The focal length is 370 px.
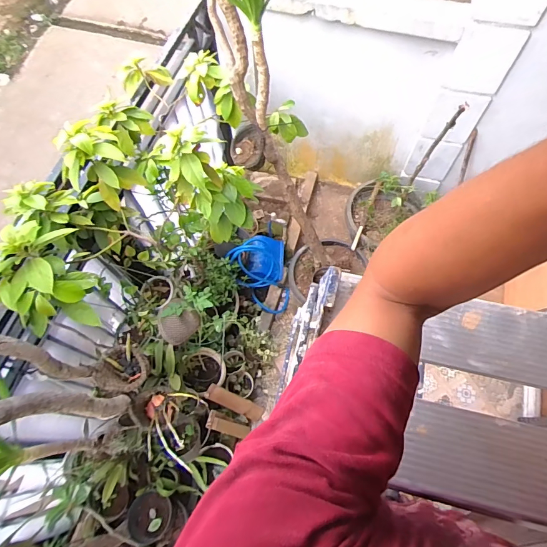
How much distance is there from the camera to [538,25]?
5.129 feet

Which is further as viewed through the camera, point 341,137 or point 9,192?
point 341,137

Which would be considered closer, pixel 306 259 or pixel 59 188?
pixel 59 188

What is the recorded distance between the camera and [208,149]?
2.332 metres

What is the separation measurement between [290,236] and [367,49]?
121.6 centimetres

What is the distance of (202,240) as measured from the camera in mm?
2305

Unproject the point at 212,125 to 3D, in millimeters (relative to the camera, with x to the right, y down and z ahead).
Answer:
(-357, -870, 2182)

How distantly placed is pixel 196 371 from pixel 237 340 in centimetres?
45.4

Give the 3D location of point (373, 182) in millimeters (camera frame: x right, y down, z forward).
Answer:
(649, -592, 2422)

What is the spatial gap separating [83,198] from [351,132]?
5.874 feet

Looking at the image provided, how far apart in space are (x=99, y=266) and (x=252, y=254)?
3.360 ft

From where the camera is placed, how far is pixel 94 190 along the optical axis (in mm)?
1306

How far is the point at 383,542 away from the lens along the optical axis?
0.190 m

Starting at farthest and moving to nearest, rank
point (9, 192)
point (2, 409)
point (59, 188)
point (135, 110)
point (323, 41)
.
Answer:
point (323, 41) → point (135, 110) → point (59, 188) → point (9, 192) → point (2, 409)

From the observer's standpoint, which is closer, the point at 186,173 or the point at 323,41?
the point at 186,173

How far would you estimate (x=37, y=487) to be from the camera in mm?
1536

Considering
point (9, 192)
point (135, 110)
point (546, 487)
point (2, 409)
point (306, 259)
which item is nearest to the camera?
point (546, 487)

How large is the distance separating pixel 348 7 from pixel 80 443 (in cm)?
209.9

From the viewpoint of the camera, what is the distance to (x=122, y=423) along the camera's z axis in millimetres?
1310

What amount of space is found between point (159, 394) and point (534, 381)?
4.026ft

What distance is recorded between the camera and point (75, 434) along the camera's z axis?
167.6cm

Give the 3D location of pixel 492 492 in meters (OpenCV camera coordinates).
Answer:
(0.203, 0.204, 0.345)

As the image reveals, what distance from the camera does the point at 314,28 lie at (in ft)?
6.137
